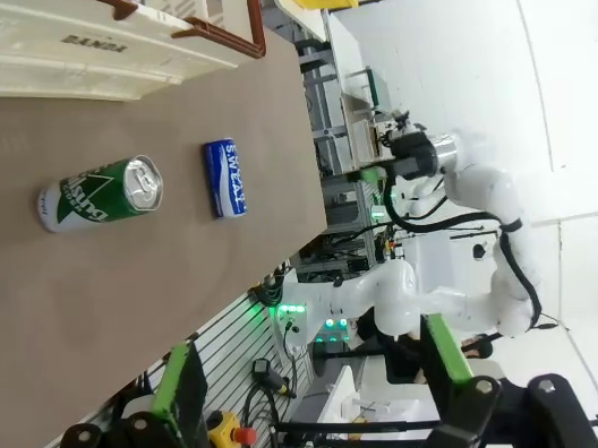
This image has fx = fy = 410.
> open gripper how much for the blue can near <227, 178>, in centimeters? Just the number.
5
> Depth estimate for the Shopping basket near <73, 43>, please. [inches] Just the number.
10
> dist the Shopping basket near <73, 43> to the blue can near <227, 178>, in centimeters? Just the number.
41
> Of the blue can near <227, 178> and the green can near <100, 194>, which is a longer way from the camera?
blue can
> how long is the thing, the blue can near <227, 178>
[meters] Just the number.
0.13
